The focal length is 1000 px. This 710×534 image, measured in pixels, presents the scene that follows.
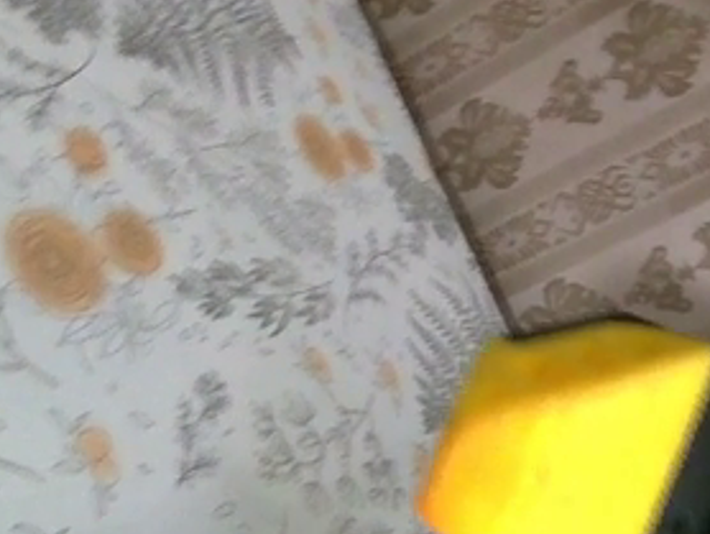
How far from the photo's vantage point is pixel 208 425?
1.243 ft

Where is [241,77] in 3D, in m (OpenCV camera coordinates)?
(-0.056, -0.095, 0.510)

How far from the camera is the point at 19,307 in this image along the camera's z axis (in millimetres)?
332

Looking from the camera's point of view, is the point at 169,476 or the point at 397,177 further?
the point at 397,177

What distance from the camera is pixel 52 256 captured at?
35.4 cm

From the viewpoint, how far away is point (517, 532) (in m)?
0.15

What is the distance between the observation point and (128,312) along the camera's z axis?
37.1 cm

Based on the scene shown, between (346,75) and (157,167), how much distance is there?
22.0 cm

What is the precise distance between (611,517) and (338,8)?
53.1 centimetres

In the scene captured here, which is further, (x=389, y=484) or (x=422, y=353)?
(x=422, y=353)

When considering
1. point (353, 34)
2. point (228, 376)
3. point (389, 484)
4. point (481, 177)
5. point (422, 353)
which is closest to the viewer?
point (228, 376)

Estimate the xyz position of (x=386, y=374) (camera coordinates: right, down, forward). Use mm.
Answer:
(17, 53, 499)

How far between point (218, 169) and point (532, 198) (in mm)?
295

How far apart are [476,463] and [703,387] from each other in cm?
5.2

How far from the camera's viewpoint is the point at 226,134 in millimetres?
476

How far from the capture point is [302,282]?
1.547 ft

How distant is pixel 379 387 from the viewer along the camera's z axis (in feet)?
1.59

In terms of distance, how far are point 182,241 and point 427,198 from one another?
0.815 ft

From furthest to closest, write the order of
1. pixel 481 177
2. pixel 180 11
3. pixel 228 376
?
1. pixel 481 177
2. pixel 180 11
3. pixel 228 376

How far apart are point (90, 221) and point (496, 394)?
0.860 ft

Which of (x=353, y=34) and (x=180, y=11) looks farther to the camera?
(x=353, y=34)

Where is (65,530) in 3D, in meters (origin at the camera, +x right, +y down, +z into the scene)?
(-0.085, 0.078, 0.309)

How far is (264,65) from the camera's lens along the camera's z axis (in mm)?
533
